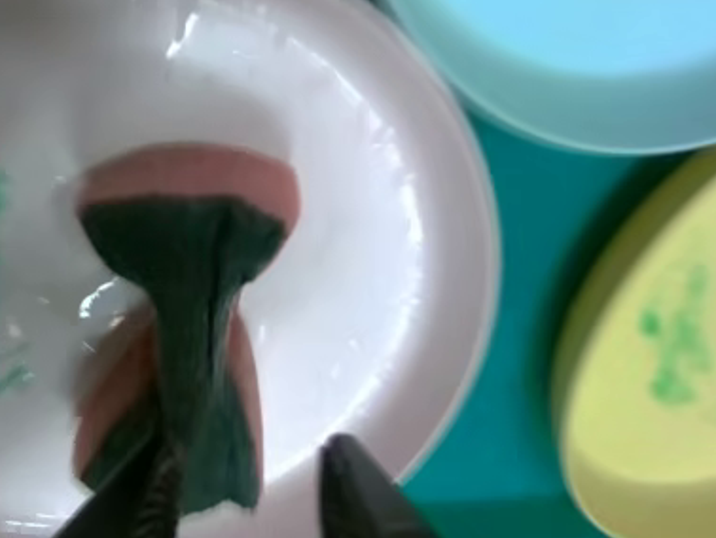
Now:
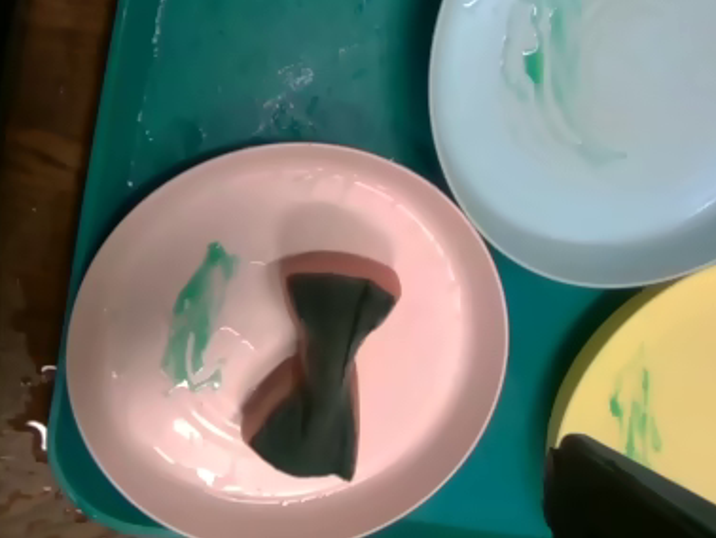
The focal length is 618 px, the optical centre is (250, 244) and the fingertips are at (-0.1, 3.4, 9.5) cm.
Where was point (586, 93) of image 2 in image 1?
out of view
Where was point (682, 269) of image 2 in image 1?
out of view
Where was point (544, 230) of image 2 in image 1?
[555, 60]
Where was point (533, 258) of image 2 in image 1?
[535, 115]
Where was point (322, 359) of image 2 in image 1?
[169, 350]
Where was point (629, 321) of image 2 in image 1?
[679, 212]
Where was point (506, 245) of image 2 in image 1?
[491, 94]
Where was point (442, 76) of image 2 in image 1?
out of view
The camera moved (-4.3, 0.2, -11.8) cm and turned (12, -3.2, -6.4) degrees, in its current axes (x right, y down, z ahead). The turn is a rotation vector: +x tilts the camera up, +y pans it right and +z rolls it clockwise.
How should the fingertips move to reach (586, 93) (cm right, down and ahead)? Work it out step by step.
In image 1: out of view, so can't triangulate
Depth: about 25.5 cm
Right of the camera: about 14.0 cm
Down from the camera: about -6.3 cm
From the fingertips = (right, down, depth) - fingertips = (14.0, -6.3, 25.5) - (-0.1, 3.4, 9.5) = (14.1, -9.7, 16.0) cm
Would closing now pinch that exact spot? no
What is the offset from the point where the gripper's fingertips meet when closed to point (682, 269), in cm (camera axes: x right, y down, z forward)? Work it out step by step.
In image 1: out of view, so can't triangulate
Depth: about 26.5 cm
Right of the camera: about 18.8 cm
Down from the camera: about 1.1 cm
From the fingertips = (right, down, depth) - fingertips = (18.8, 1.1, 26.5) - (-0.1, 3.4, 9.5) = (18.9, -2.3, 17.0) cm
Would closing now pinch that exact spot? no
